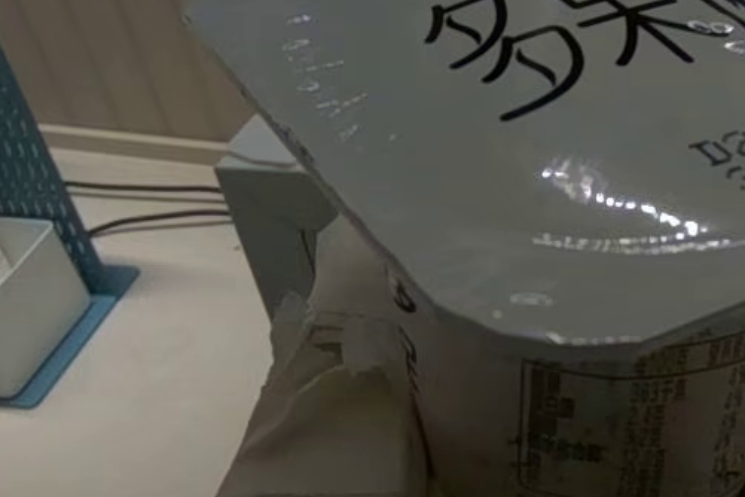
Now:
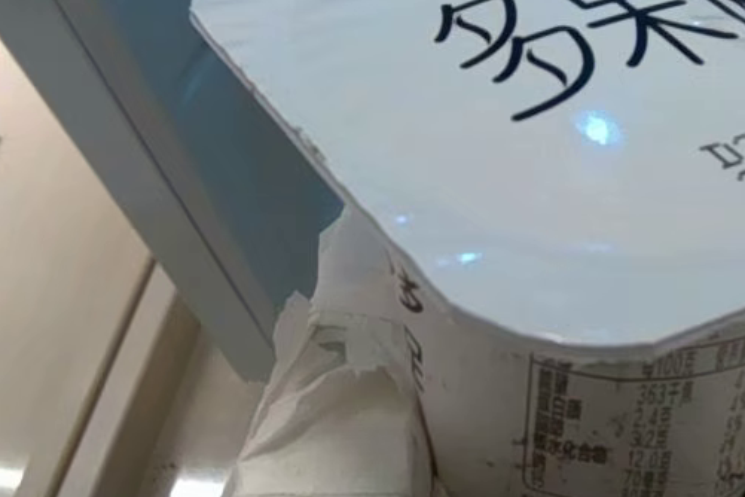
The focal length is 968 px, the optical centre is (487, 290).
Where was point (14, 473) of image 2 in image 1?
out of view
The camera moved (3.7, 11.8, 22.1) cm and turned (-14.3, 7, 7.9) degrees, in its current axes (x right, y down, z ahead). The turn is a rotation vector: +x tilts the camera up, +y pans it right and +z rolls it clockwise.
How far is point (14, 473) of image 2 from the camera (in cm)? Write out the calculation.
In image 1: out of view, so can't triangulate
Depth by eye ≈ 40.9 cm
